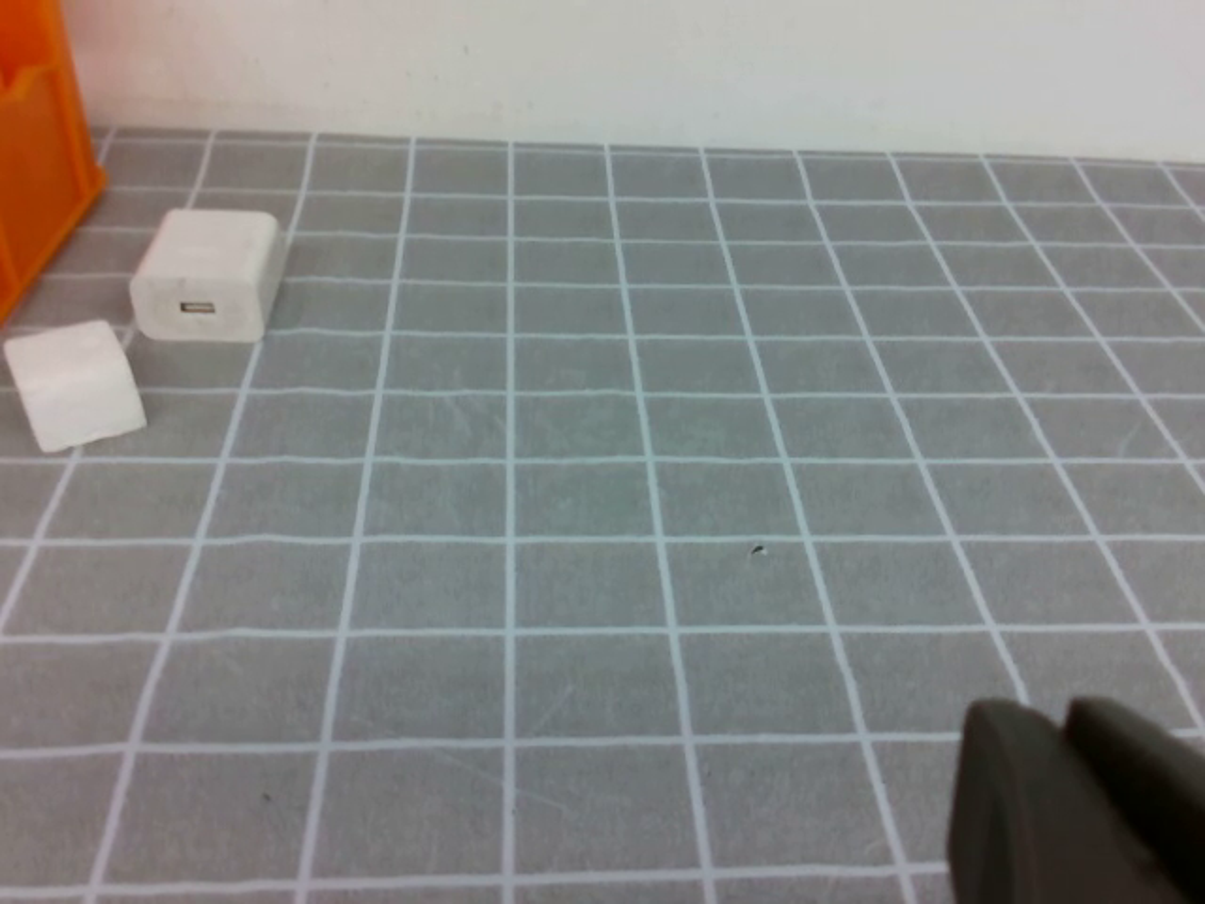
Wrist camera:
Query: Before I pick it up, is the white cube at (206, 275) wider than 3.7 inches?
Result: no
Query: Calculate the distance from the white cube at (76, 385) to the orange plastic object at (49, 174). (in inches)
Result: roughly 5.2 inches
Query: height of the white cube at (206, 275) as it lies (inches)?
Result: roughly 1.1 inches
